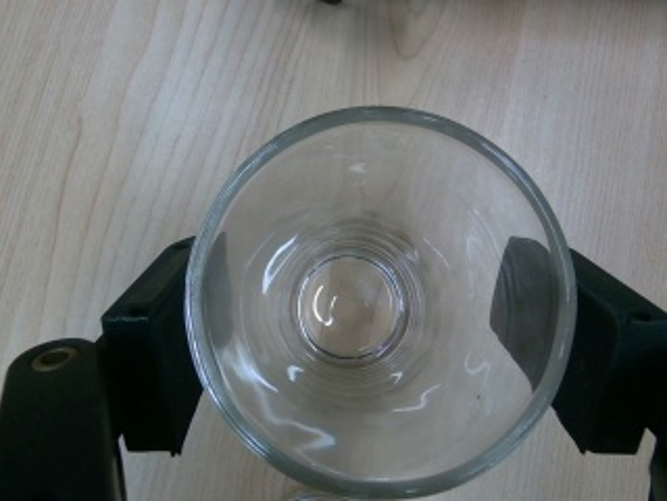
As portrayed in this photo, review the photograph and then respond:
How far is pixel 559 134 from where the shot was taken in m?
0.19

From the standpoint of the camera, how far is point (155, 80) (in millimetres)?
193

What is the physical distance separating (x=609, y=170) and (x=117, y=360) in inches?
7.78

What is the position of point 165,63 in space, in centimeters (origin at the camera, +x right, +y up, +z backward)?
(-7.3, 8.1, -19.4)

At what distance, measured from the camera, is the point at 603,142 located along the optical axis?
0.19m

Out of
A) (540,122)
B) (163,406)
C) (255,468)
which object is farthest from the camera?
(540,122)

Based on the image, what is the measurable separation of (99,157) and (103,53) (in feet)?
0.16

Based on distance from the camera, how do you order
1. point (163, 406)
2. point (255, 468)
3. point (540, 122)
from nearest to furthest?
point (163, 406) → point (255, 468) → point (540, 122)

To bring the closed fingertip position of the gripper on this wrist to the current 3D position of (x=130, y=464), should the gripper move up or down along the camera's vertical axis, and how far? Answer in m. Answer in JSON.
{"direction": "down", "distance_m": 0.075}

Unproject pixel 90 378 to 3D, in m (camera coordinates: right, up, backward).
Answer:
(-0.035, -0.018, -0.064)

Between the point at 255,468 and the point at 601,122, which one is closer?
the point at 255,468

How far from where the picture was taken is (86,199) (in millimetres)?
185

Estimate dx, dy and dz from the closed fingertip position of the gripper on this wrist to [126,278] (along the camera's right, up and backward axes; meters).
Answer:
(-0.091, -0.004, -0.067)

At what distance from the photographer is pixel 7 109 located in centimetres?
19.0

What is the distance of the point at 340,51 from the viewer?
0.641 feet

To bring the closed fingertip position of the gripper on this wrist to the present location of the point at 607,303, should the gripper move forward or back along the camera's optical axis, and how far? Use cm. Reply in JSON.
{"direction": "back", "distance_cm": 3.9}

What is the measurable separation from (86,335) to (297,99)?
0.13 metres

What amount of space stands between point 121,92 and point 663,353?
20.5cm

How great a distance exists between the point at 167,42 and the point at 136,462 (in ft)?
0.57

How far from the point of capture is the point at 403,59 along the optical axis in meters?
0.20

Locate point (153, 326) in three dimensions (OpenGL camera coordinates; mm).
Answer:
(-29, -12, -71)

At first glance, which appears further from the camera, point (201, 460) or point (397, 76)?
point (397, 76)

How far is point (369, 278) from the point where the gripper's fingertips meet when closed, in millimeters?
62

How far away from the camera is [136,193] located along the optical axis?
186 millimetres

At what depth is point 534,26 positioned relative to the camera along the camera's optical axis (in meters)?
0.20

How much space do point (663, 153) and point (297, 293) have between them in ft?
0.54
